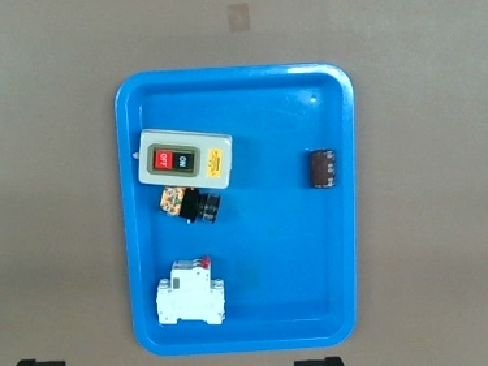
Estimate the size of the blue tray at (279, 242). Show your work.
Physical size ≈ 33.1 cm
Opposite edges: (232, 68), (246, 351)
Size in the image = √((246 − 232)² + (351 − 68)²) = 283 px
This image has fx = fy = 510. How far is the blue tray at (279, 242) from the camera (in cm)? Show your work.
Depth = focal length × physical size / size in the image = 510 × 33.1 / 283 = 59.7 cm
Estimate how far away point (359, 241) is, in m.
0.614
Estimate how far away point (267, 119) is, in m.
0.586
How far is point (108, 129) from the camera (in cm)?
58.8
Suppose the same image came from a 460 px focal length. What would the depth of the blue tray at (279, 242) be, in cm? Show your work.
Depth = focal length × physical size / size in the image = 460 × 33.1 / 283 = 53.8 cm
